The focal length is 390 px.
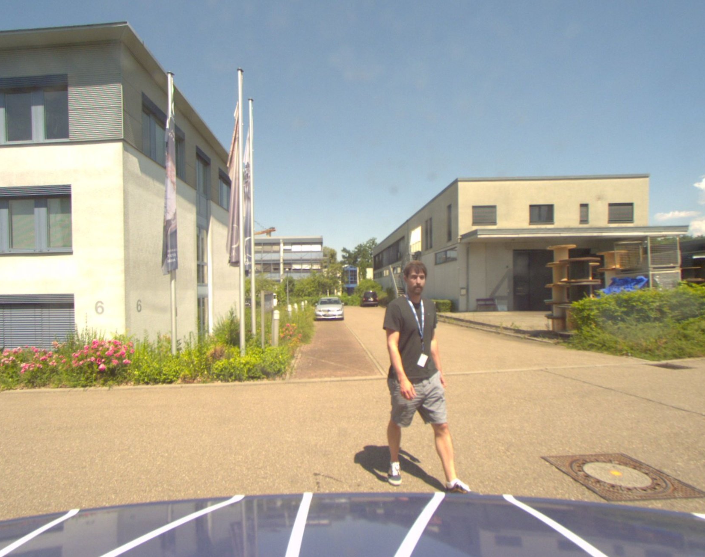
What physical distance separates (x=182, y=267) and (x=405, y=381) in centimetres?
1373

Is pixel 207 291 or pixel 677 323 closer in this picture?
pixel 677 323

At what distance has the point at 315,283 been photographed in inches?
1949

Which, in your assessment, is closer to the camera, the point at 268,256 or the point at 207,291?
the point at 207,291

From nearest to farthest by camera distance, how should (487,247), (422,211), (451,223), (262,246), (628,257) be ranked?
(628,257), (487,247), (451,223), (422,211), (262,246)

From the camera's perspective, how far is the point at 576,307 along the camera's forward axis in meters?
11.0

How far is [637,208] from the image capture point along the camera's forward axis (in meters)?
28.6

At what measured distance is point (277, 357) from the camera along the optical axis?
791cm

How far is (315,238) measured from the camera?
59496 mm

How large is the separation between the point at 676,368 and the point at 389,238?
1907 inches

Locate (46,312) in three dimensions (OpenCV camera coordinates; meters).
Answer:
(-9.18, 1.02, 10.57)

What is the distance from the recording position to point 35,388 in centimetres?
684

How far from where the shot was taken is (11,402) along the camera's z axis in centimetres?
647

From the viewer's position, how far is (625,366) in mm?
8582

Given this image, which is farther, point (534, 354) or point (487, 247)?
point (487, 247)

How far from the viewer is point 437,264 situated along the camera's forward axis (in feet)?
108

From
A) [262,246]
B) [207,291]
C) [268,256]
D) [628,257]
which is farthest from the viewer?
[262,246]

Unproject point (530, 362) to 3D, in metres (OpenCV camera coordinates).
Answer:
(3.88, 1.90, 9.15)

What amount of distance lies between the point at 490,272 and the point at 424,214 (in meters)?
11.1

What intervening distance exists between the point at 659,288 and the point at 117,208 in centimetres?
1547

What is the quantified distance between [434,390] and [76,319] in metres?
11.4

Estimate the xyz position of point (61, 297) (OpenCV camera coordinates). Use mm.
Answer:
(-8582, 560, 10490)

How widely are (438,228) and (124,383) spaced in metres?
28.5
